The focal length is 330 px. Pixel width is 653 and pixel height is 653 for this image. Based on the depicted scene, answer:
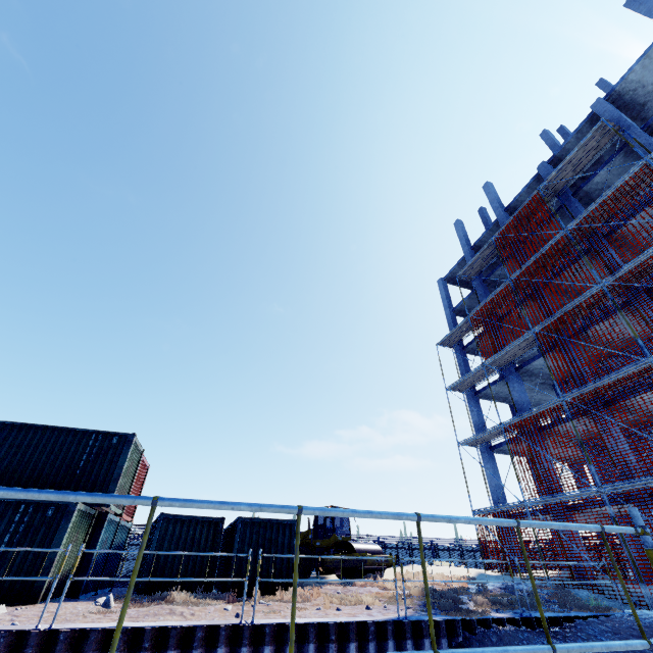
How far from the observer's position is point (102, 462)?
12203 mm

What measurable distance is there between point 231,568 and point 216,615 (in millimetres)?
3643

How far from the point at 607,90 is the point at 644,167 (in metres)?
20.4

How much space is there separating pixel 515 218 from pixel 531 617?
20338 millimetres

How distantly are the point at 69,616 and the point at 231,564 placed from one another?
205 inches

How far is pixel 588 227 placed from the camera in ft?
57.0

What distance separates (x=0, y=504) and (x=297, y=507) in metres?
13.4

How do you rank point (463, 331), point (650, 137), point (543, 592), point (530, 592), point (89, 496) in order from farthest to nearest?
point (463, 331), point (650, 137), point (543, 592), point (530, 592), point (89, 496)

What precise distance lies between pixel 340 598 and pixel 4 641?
8591 mm

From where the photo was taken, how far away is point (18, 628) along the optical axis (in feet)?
21.4

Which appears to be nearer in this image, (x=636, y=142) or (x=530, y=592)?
(x=530, y=592)

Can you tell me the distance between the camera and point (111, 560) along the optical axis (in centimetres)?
1435

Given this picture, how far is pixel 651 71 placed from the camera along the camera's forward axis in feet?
59.6

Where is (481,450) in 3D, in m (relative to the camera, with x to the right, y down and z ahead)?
(10.65, 8.54, 22.50)

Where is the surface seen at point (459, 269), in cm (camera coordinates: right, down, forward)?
(1241, -528, 3044)

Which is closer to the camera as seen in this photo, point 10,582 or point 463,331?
point 10,582

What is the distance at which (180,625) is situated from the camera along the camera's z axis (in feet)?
23.4

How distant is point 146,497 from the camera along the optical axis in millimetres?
1352

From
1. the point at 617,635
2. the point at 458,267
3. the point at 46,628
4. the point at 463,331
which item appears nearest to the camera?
the point at 46,628

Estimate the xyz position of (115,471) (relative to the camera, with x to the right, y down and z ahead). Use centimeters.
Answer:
(-784, 541, 1216)

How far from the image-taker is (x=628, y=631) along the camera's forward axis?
9.07 metres

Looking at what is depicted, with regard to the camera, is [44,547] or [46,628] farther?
[44,547]

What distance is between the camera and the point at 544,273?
18.2 metres
